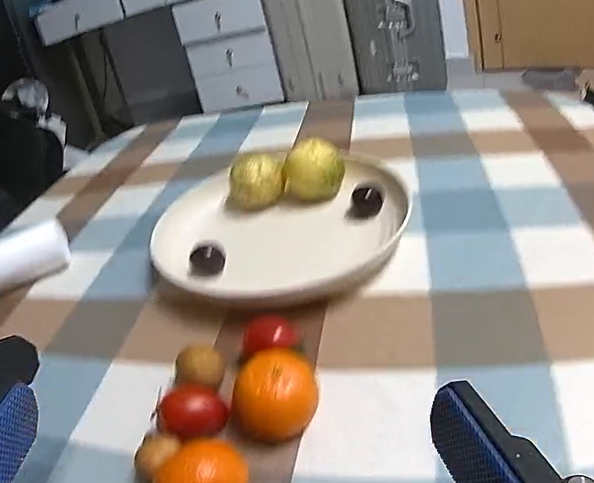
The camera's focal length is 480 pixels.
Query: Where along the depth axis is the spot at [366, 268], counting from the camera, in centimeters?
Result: 28.9 centimeters
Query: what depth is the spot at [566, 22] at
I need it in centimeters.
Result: 189.8 centimeters
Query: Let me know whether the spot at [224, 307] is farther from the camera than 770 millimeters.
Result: nope
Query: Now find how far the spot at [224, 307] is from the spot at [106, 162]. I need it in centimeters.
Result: 39.3 centimeters
